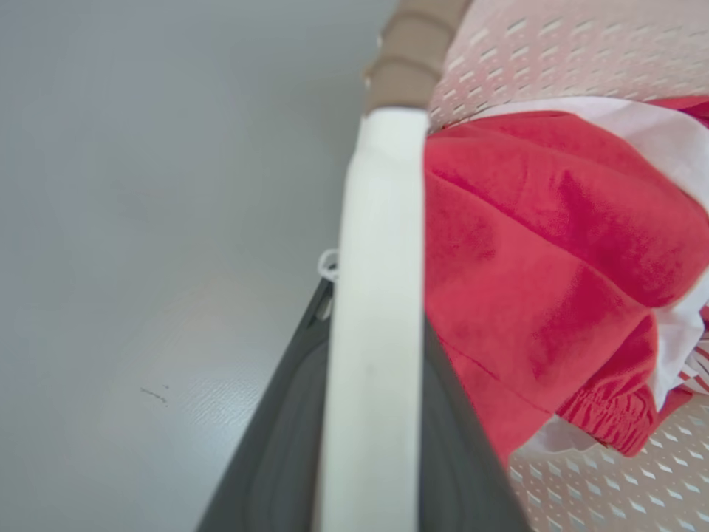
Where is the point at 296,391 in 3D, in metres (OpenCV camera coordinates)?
(-0.010, 0.022, 0.063)

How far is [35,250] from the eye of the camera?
0.523 feet

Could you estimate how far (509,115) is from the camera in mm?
146

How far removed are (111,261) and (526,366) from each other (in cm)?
18.0

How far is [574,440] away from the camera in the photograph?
0.191 metres

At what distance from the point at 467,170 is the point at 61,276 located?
0.185m

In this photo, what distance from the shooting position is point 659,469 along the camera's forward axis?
0.589 feet

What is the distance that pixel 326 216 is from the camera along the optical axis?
181 mm

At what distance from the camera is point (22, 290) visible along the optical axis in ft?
0.530

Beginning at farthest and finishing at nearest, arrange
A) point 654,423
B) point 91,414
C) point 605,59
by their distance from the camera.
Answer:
1. point 91,414
2. point 654,423
3. point 605,59

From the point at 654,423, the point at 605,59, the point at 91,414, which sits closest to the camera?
the point at 605,59

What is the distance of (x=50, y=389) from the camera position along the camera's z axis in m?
0.173

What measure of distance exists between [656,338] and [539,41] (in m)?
0.105

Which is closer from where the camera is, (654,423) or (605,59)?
(605,59)

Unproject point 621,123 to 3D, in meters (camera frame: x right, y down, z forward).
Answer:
(0.112, -0.060, 0.146)

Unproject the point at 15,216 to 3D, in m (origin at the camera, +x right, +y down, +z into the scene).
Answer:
(-0.155, -0.023, 0.155)

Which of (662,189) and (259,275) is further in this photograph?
(259,275)

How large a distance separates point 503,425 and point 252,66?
0.577 ft

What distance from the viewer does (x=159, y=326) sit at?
0.579ft

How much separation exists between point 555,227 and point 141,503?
248 millimetres

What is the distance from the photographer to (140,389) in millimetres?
181

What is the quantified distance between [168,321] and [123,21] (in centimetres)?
13.8

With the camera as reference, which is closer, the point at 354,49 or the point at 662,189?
the point at 662,189
